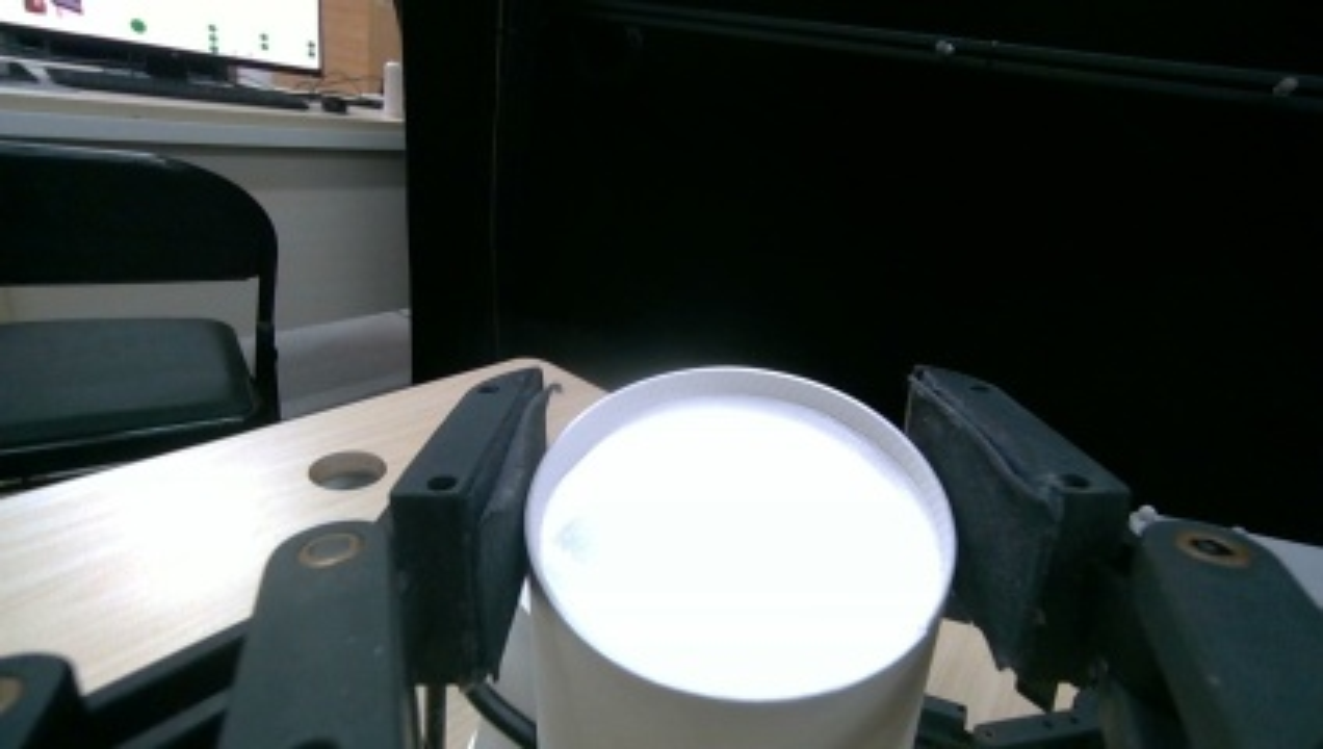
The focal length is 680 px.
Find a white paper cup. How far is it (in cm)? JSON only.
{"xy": [741, 538], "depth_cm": 8.4}
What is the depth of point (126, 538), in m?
0.377
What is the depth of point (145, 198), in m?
0.757
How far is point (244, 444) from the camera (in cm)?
47.5
